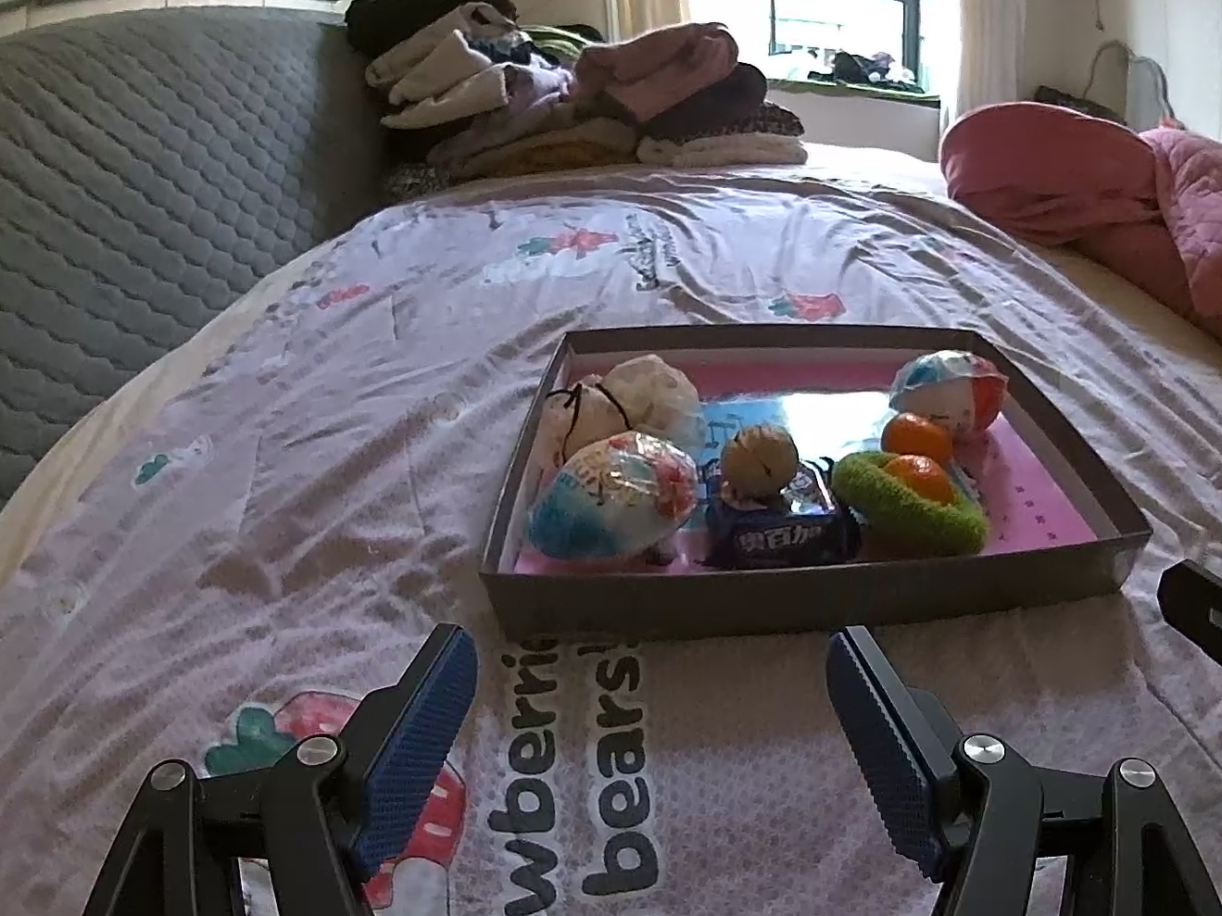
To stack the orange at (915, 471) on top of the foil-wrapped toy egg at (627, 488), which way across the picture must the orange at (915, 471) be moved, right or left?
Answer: Left.
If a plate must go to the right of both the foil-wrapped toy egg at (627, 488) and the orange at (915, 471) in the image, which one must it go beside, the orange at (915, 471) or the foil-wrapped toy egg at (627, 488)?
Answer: The orange.
